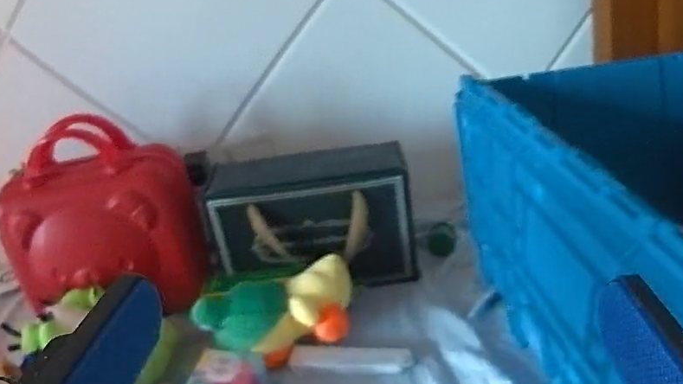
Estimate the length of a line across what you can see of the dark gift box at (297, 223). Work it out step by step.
True size ≈ 27.1 cm
Endpoints: (213, 234), (410, 210)
Apparent size = √((410 - 213)² + (234 - 210)²) = 198 px
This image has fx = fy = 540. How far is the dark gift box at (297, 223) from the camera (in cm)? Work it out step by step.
Distance from the camera = focal length · true size / apparent size = 540 · 27.1 / 198 = 73.9 cm
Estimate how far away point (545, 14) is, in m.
0.954
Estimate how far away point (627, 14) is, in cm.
87.0
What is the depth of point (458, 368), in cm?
55.9
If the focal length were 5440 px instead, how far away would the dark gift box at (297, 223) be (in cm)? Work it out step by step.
Distance from the camera = focal length · true size / apparent size = 5440 · 27.1 / 198 = 744.6 cm
